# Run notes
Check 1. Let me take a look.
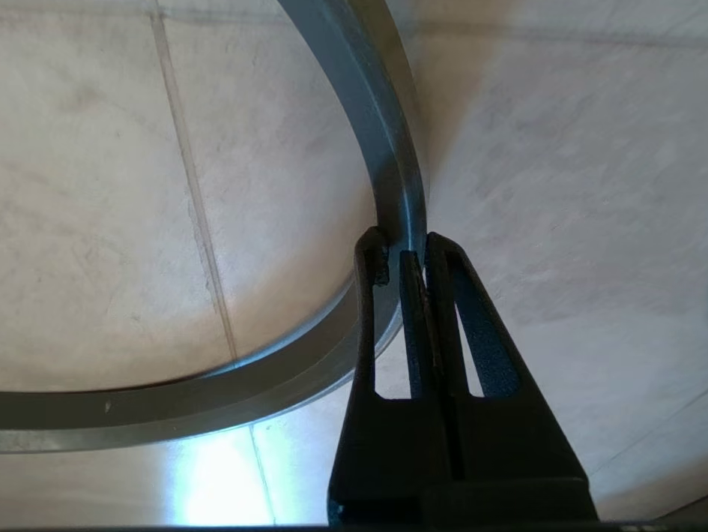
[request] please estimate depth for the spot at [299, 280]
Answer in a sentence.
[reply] It's about 17.2 cm away.
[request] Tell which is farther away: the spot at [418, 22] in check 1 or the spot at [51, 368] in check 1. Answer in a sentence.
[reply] The spot at [51, 368] in check 1 is the more distant one.
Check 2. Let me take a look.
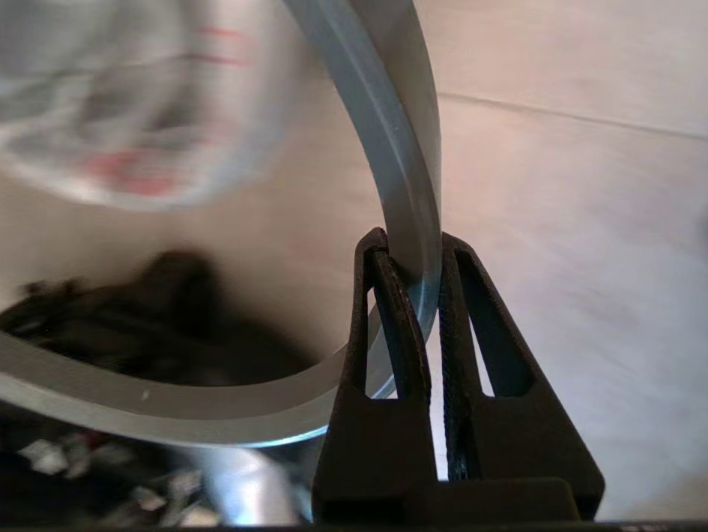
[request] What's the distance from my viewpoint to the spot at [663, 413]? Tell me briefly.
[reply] 65.3 cm from the camera.
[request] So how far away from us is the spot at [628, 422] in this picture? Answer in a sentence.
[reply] I'd say 67.6 cm.
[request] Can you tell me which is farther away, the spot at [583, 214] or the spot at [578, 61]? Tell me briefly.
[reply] Farther: the spot at [583, 214]
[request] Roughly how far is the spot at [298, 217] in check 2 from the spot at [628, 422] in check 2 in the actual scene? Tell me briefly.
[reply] Straight line: 55.4 cm.
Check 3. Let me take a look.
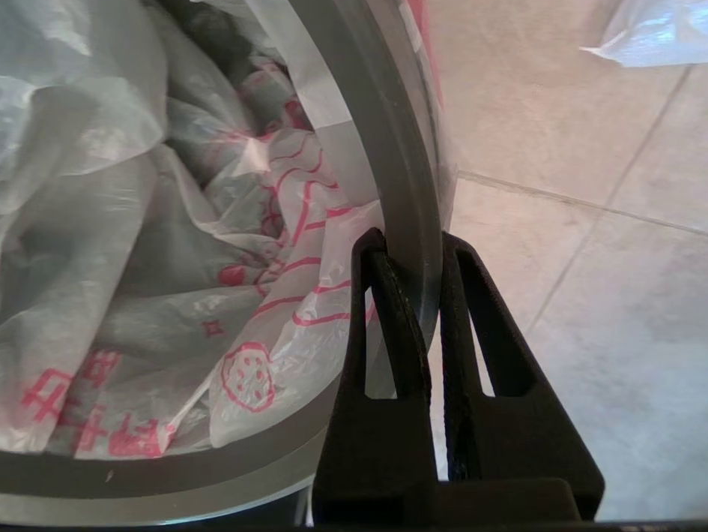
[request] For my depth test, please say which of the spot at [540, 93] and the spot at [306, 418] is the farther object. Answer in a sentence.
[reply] The spot at [540, 93] is farther.
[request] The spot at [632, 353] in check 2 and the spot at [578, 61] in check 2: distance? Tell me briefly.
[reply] Roughly 38.2 cm.
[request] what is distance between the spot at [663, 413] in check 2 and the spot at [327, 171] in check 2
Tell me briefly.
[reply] Roughly 57.2 cm in a straight line.
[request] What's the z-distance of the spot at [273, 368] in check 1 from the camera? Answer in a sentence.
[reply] The spot at [273, 368] in check 1 sits about 19.5 cm away.
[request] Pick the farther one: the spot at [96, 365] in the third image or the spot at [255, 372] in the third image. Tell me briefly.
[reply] Probably the spot at [96, 365] in the third image.
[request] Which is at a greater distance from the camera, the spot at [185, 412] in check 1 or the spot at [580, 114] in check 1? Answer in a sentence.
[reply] The spot at [185, 412] in check 1 sits farther back.
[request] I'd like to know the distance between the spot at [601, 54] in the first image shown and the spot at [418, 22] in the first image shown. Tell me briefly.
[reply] Roughly 4.7 cm.
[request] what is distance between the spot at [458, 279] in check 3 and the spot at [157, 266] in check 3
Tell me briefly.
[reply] ~17.1 cm
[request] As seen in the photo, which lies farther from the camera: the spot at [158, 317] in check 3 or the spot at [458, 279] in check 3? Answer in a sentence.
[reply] The spot at [158, 317] in check 3 is further away.
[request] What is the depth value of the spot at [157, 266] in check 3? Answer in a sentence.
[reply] It's about 23.7 cm away.
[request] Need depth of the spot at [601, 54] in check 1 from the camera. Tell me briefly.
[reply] Close to 11.5 cm.
